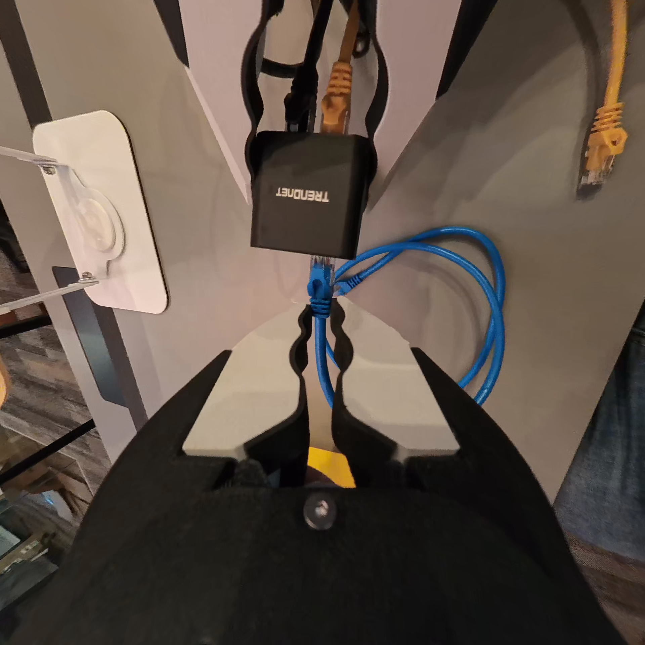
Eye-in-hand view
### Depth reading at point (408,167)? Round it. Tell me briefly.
Approximately 8 inches.

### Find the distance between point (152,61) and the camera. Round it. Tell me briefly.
It's about 10 inches away.

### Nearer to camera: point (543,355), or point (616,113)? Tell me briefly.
Point (616,113) is the nearer one.

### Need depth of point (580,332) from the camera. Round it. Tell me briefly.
About 8 inches from the camera.

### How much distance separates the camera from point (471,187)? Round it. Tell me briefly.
I'd estimate 8 inches.

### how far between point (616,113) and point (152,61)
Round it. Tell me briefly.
I'd say 14 inches.

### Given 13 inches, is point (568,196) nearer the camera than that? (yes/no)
Yes

